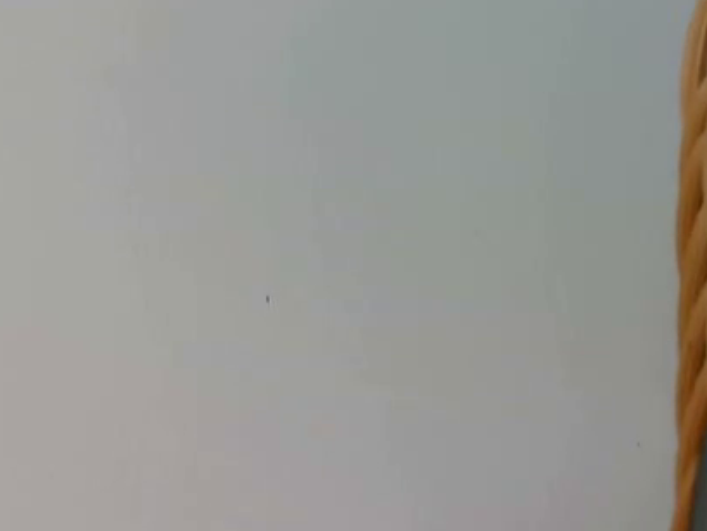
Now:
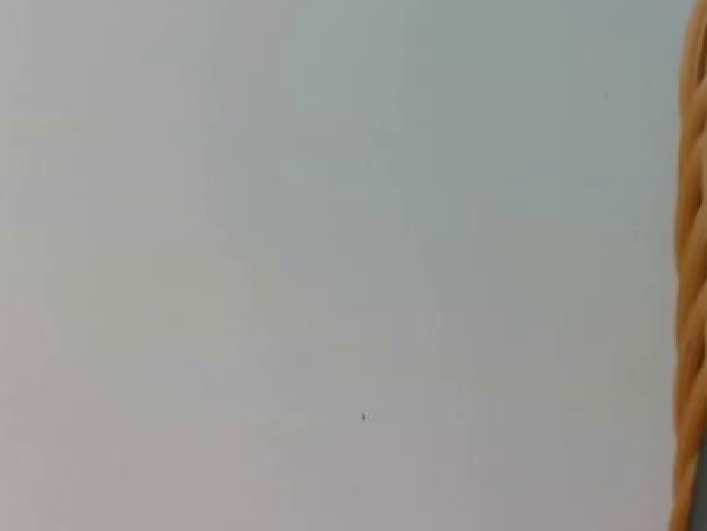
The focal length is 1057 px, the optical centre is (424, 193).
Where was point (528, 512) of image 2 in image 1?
[453, 395]
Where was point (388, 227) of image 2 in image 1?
[302, 105]
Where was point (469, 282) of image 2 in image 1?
[390, 163]
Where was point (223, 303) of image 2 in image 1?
[125, 187]
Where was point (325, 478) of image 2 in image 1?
[241, 365]
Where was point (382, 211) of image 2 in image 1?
[296, 89]
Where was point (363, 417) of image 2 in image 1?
[280, 303]
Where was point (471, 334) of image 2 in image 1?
[392, 216]
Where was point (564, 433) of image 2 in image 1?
[490, 314]
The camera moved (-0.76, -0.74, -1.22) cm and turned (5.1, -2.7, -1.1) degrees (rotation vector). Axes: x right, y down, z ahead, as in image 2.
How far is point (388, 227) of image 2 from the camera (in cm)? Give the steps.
Same point in image 1: (302, 105)
Lens distortion: small
Corrected for the turn = (302, 105) rotated by (-5.1, 2.7, 1.1) degrees = (353, 198)
Disparity in x = 353 - 388 = -35 px
Pixels from centre = 353 - 424 = -71 px
Depth = (focal length × move right - pixels from centre × move ahead) / disparity = (1057 × (-0.76) - (-71) × (-1.22)) / (-35) = (-803.32 - 86.62) / (-35) = -889.94 / (-35) = 25.4 cm
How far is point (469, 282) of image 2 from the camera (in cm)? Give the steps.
Same point in image 1: (390, 163)
Lens distortion: small
Corrected for the turn = (390, 163) rotated by (-5.1, 2.7, 1.1) degrees = (440, 257)
Disparity in x = 440 - 469 = -29 px
Pixels from centre = 440 - 424 = 16 px
Depth = (focal length × move right - pixels from centre × move ahead) / disparity = (1057 × (-0.76) - 16 × (-1.22)) / (-29) = (-803.32 - (-19.52)) / (-29) = -783.8 / (-29) = 27.0 cm
